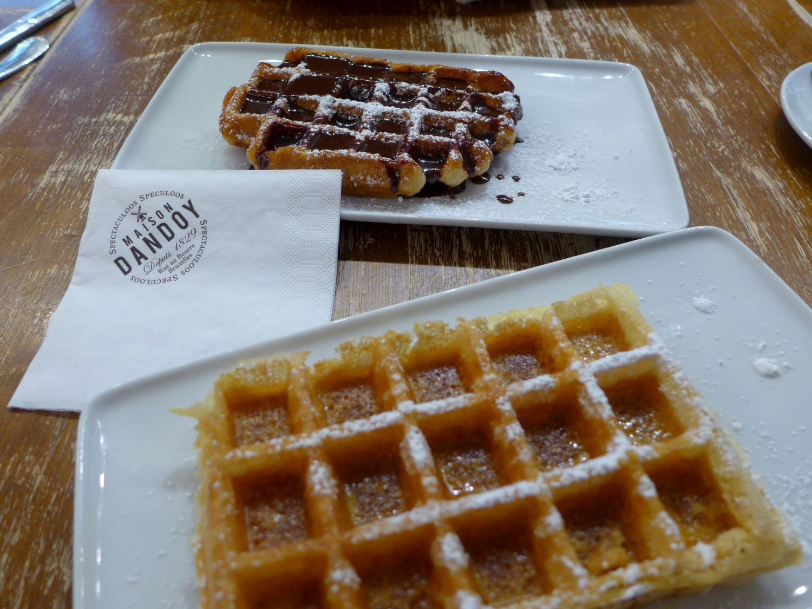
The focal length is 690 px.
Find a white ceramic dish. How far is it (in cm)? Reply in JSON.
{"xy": [555, 156], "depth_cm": 31.5}
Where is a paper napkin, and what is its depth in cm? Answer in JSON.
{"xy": [187, 274], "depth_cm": 26.7}
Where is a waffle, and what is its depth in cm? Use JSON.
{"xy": [371, 120], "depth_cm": 31.2}
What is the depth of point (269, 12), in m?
0.417
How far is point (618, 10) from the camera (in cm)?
42.3
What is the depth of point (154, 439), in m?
0.218
